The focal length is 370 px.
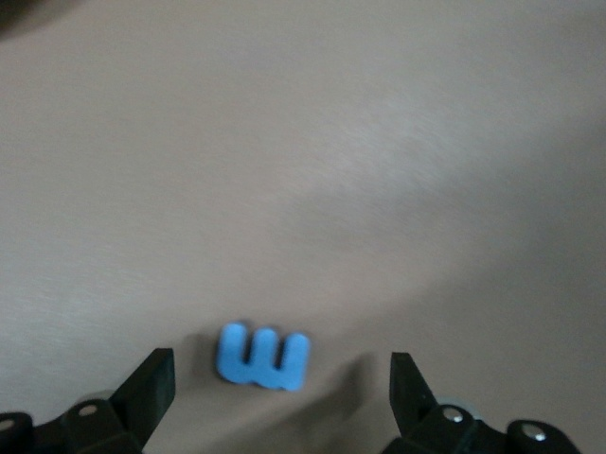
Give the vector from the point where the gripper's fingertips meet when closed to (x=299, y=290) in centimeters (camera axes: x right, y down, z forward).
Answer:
(0.7, -3.5, 0.3)

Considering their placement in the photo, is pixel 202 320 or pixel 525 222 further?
pixel 525 222

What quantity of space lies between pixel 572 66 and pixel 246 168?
7.05 inches

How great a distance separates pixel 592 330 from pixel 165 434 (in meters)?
0.208

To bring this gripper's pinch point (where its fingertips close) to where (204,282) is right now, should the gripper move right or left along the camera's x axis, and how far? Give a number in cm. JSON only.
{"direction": "left", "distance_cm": 3.5}

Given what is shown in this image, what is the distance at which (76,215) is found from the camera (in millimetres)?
160

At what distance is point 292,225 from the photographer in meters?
0.170

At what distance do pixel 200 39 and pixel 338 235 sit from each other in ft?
0.371

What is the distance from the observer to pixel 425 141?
18.0cm

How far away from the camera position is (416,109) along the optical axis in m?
0.181

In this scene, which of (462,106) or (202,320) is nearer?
(202,320)

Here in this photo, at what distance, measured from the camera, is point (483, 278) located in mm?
178

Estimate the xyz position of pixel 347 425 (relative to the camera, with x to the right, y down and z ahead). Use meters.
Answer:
(0.019, 0.088, 0.165)

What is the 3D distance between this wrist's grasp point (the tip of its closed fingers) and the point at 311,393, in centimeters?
1.7

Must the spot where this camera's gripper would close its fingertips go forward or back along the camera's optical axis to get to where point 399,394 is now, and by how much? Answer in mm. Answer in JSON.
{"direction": "back", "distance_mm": 30}

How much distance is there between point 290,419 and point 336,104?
14.7cm

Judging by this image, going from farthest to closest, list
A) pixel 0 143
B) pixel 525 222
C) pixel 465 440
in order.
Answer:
pixel 525 222 → pixel 0 143 → pixel 465 440

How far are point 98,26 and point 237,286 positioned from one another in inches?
5.33

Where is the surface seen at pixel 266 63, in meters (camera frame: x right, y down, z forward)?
(-0.019, -0.080, 0.174)

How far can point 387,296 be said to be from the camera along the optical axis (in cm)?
17.2

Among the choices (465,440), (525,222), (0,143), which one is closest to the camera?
(465,440)

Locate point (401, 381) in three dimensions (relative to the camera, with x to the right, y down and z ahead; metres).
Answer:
(0.035, 0.055, 0.133)

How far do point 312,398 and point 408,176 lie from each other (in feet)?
0.370

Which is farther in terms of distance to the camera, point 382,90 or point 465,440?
point 382,90

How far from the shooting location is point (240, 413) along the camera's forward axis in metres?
0.160

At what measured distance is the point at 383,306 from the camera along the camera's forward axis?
0.562 feet

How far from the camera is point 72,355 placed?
0.508 ft
